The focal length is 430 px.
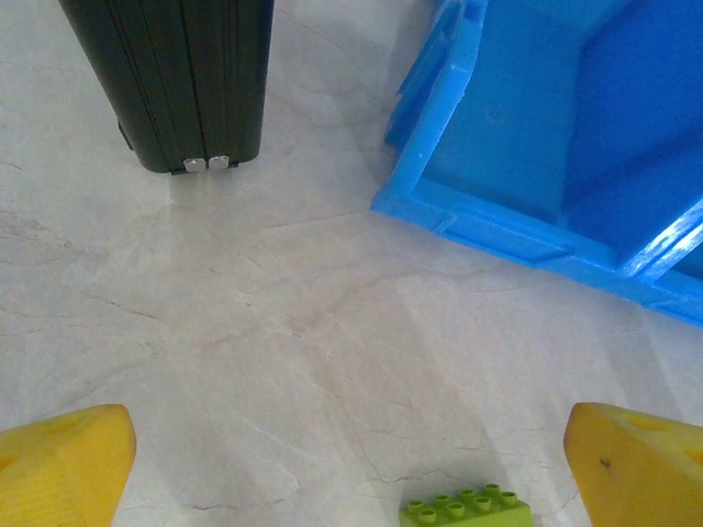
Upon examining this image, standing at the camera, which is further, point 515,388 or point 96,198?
point 515,388

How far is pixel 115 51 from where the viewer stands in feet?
0.454

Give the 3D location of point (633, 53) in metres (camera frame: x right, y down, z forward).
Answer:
(0.198, -0.145, 0.293)

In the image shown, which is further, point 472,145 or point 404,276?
point 472,145

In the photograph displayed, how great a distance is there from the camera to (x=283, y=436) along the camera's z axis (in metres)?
0.235

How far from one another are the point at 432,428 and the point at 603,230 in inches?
6.33

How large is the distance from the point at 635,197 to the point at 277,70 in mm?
233

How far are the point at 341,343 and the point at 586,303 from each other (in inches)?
7.01

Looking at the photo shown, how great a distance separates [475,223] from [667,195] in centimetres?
10.1

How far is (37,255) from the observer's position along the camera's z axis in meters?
0.225

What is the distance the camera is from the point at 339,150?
280 mm

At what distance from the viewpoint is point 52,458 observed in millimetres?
69

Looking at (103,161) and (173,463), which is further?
(103,161)

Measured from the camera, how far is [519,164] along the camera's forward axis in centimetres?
30.8

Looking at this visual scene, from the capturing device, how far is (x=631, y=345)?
30.2cm

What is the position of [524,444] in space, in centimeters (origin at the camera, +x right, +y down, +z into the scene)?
(11.2, 11.2, 26.7)

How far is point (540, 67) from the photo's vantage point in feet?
1.093

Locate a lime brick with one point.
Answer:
(467, 512)
